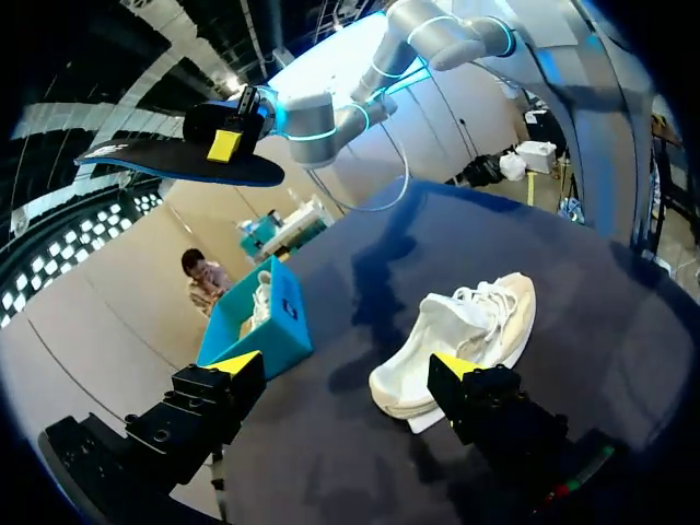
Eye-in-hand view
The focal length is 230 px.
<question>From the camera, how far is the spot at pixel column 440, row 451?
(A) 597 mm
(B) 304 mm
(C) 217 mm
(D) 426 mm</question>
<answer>C</answer>
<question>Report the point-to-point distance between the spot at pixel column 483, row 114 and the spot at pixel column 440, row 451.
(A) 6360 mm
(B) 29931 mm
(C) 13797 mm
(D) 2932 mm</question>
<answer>D</answer>
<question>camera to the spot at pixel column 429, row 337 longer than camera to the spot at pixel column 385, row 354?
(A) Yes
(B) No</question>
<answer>B</answer>
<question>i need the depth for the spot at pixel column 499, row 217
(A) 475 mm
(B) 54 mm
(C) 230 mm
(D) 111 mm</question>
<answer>A</answer>
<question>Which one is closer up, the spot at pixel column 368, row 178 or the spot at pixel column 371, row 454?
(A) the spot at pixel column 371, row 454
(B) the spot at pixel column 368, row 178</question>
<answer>A</answer>
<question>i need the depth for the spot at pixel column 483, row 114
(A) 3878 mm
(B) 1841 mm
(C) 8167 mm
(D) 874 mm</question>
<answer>B</answer>
